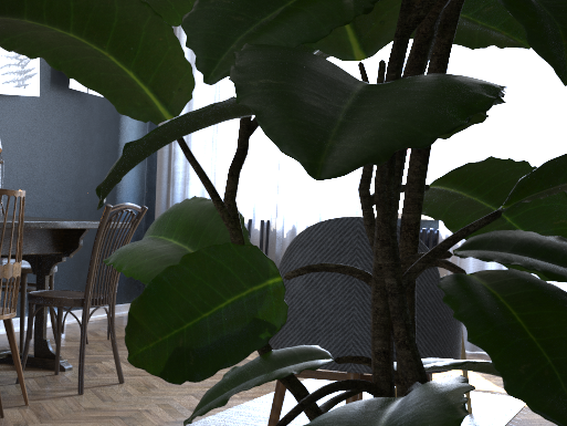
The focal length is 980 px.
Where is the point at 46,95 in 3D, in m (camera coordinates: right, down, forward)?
(-1.49, -0.74, 6.08)

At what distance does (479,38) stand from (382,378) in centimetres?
39

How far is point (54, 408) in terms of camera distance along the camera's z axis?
374cm

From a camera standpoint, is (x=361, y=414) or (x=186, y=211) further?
(x=186, y=211)

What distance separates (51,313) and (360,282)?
2903 mm

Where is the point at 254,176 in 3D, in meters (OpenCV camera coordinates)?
(-0.20, -0.25, 6.80)

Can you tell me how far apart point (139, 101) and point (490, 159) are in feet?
0.99

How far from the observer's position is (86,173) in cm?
653

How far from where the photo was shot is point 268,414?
3.90 metres

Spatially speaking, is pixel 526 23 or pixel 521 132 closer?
pixel 526 23

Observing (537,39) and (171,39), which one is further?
(171,39)

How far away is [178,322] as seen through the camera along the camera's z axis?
0.74 meters

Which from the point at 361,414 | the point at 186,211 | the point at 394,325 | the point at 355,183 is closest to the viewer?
the point at 361,414

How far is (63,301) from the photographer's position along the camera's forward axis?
410cm

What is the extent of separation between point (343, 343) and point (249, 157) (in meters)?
3.99

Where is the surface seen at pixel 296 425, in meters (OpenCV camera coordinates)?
(0.05, 0.81, 3.73)

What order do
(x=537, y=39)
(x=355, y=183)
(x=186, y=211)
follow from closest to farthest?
(x=537, y=39) → (x=186, y=211) → (x=355, y=183)

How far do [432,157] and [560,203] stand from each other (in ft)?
19.1

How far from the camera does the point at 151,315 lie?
74cm

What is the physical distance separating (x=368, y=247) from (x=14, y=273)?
150 centimetres

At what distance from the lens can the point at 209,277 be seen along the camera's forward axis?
751 mm

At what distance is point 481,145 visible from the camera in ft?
20.2

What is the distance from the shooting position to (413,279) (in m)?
0.68
